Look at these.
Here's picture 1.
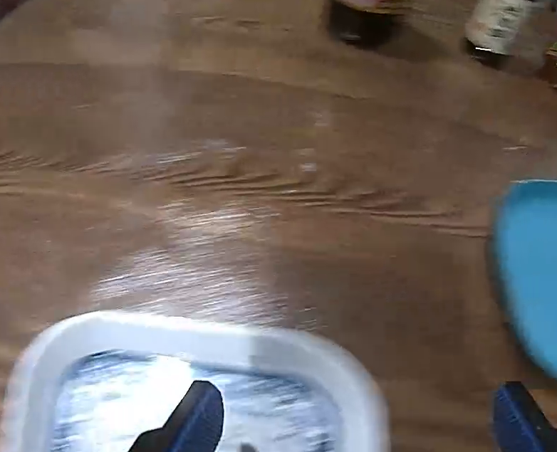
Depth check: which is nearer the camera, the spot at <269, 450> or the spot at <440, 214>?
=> spot at <269, 450>
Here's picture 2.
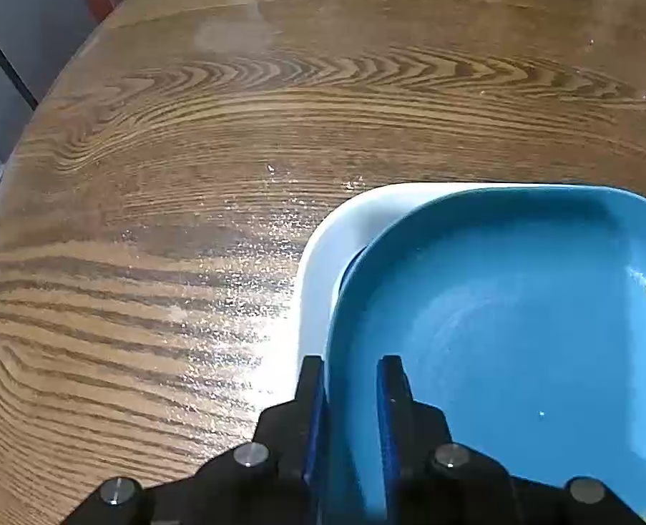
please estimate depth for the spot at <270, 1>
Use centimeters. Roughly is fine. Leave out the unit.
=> 28
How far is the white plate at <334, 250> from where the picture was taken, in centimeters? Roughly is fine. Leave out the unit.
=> 15
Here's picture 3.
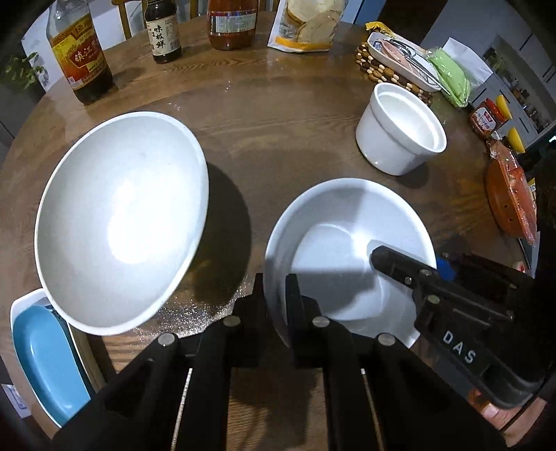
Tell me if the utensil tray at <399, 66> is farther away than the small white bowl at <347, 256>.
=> yes
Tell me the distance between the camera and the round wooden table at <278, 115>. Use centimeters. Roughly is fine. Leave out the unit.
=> 20
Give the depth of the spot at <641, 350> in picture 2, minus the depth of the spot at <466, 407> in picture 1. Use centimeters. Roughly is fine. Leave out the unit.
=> -7
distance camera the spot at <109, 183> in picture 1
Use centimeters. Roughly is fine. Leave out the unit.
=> 24
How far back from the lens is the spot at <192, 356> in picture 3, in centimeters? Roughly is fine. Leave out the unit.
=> 6
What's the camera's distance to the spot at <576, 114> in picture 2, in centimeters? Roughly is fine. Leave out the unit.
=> 20
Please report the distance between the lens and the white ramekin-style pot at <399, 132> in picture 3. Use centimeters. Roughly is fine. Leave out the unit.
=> 14
